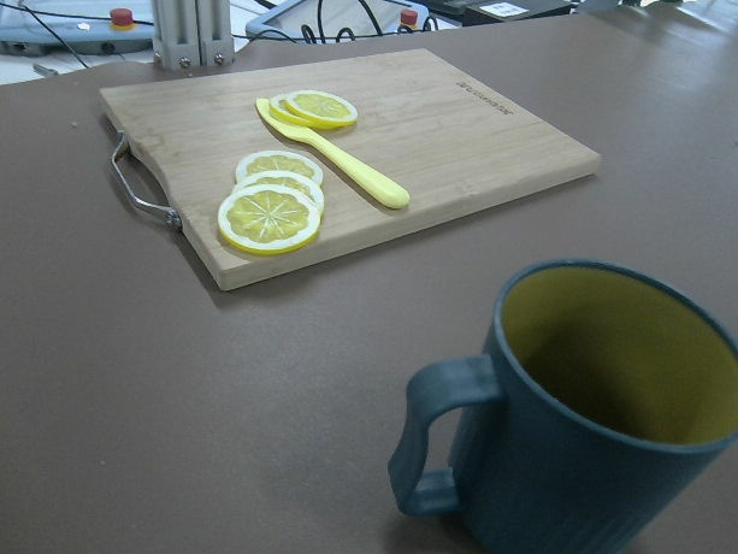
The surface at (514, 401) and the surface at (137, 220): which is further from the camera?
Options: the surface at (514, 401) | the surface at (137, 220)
the surface at (137, 220)
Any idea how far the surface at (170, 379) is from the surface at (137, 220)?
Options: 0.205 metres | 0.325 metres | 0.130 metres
0.130 metres
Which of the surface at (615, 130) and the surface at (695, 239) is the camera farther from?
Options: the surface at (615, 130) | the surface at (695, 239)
the surface at (615, 130)
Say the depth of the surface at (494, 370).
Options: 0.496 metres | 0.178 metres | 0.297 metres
0.178 metres
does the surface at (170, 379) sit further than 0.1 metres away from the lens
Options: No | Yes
Yes
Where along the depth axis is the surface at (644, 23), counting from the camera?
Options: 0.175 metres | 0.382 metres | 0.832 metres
0.832 metres
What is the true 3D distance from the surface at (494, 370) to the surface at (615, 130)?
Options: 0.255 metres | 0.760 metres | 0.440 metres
0.440 metres
